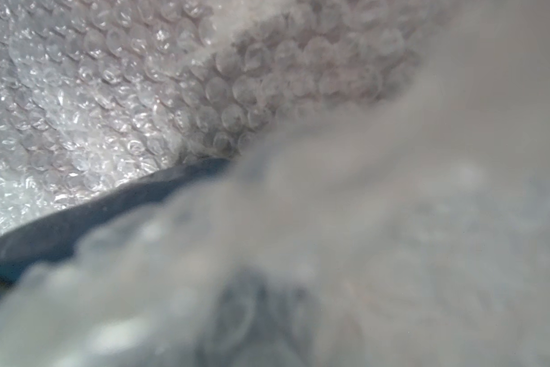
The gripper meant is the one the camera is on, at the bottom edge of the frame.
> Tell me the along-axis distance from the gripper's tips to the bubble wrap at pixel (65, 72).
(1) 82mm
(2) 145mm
(1) 82mm
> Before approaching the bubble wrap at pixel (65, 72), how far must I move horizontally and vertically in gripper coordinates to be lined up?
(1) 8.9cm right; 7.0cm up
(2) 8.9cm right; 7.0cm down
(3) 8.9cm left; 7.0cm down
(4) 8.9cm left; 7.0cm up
(4) 8.9cm left; 7.0cm up
